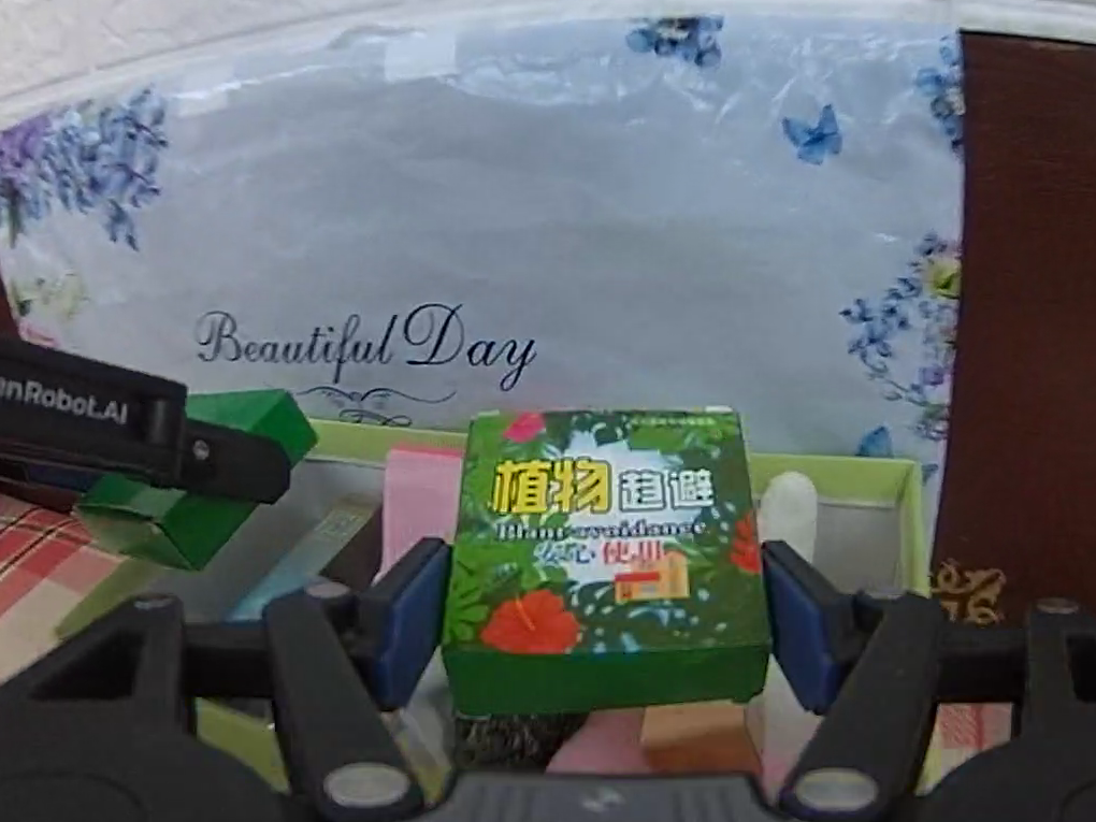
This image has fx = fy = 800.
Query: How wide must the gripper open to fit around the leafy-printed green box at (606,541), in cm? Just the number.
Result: 5.2
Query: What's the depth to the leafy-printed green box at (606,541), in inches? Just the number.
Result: 5.3
